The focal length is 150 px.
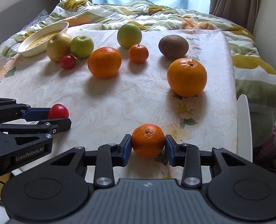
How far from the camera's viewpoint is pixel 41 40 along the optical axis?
394 mm

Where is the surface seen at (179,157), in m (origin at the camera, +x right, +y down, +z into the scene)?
(0.027, 0.030, 0.094)

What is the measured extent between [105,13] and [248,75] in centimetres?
93.0

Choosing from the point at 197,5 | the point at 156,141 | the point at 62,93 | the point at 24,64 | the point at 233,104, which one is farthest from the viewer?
the point at 197,5

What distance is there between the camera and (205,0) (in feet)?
3.35

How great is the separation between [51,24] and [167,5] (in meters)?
1.23

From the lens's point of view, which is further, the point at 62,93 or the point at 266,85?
the point at 266,85

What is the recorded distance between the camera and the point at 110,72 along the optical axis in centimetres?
22.4

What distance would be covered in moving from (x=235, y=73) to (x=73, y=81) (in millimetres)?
454

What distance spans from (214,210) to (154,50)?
0.29 m

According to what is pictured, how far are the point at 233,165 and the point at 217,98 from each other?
0.14 meters

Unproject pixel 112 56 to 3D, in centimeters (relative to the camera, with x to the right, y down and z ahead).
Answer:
(-4.0, -8.4, 21.7)

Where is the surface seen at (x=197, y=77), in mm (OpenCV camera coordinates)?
(74, -43, 174)

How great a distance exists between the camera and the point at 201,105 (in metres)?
0.19

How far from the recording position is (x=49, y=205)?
0.04 meters

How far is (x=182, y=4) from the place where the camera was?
3.713 feet

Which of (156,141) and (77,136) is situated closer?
(156,141)

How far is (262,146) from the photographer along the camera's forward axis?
46.6 centimetres

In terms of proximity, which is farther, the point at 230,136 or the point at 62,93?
the point at 62,93

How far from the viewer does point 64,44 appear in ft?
0.86

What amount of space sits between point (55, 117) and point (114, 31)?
0.951ft

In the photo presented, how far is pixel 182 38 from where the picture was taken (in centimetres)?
24.3

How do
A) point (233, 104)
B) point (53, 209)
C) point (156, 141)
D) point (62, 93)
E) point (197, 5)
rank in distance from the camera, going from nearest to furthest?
point (53, 209), point (156, 141), point (233, 104), point (62, 93), point (197, 5)
